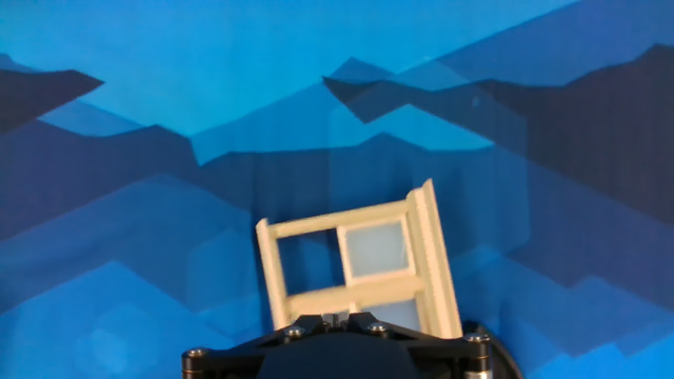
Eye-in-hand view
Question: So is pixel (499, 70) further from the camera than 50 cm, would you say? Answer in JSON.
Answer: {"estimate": false}

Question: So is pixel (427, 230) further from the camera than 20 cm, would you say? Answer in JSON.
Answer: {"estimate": true}

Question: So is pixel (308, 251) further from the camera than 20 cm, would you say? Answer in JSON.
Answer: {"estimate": true}

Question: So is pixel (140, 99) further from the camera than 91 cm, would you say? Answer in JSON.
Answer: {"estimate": false}

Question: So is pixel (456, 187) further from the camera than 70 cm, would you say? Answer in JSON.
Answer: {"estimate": false}

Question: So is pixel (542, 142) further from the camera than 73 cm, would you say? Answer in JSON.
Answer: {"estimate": false}

